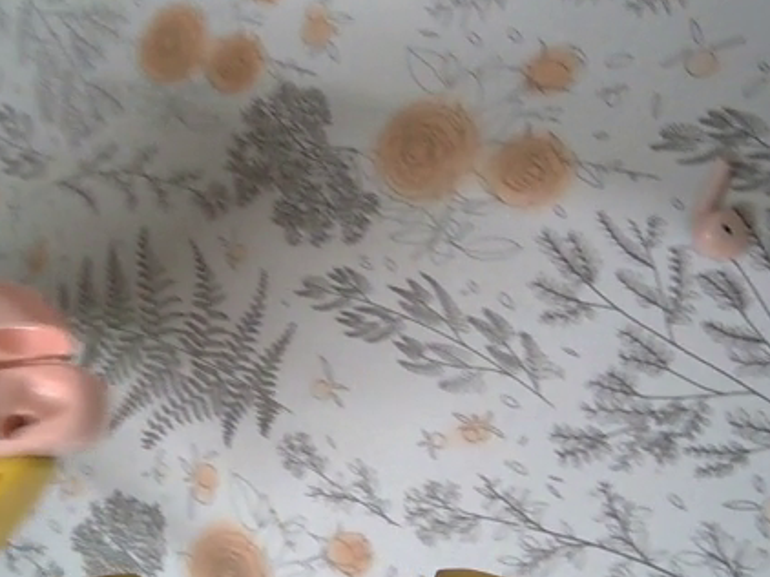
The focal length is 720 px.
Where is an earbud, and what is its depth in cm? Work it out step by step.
Position in the image: (719, 229)
Edge pixels: (722, 159), (722, 260)
Span in the image = 260 − 159 = 101 px
True span ≈ 3.3 cm
Depth = focal length × true span / span in the image = 720 × 3.3 / 101 = 23.5 cm
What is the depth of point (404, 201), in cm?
28.6
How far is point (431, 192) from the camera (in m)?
0.281
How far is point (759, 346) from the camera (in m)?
0.224
